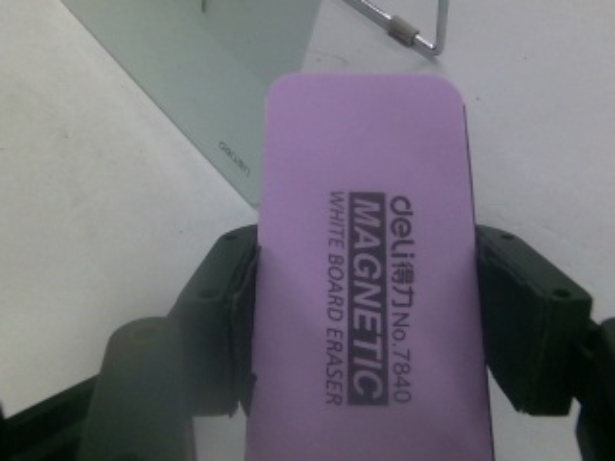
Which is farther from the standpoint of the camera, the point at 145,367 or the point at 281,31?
the point at 281,31

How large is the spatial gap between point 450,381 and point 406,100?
6.4cm

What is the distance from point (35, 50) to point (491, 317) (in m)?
0.275

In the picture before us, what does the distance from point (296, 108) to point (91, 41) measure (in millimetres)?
206

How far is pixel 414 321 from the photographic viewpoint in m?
0.087

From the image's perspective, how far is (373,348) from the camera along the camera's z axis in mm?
86

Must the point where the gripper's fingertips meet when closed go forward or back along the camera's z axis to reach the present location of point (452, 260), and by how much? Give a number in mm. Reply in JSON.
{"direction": "back", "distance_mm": 23}

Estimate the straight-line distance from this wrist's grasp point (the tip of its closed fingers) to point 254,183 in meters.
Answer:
0.080

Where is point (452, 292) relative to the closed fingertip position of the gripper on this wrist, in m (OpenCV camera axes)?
(0.017, 0.005, -0.024)

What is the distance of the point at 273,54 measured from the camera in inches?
5.67

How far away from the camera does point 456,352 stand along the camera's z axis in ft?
0.279

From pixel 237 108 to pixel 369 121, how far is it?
8.7 cm

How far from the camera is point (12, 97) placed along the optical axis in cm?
22.2

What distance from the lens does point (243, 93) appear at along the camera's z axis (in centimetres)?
16.3

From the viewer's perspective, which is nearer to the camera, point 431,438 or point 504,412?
point 431,438

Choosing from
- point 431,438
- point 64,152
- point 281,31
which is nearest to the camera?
point 431,438

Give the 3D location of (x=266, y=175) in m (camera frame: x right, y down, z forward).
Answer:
(-0.009, -0.013, 0.097)

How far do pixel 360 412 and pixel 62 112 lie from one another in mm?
213

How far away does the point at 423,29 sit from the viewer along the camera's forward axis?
249mm

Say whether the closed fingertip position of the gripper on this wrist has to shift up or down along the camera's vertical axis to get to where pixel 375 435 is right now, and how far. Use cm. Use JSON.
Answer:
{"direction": "down", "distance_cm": 3.3}

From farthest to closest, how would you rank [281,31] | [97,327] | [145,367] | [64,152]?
[64,152]
[97,327]
[281,31]
[145,367]

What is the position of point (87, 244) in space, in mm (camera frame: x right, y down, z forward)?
(-91, 6, 177)

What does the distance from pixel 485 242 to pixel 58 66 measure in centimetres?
24.6

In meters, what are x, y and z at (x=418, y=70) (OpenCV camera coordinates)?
(0.062, -0.089, 0.229)

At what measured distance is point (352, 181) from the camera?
0.095 meters

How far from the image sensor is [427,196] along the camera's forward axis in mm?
92

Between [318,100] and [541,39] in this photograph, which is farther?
[541,39]
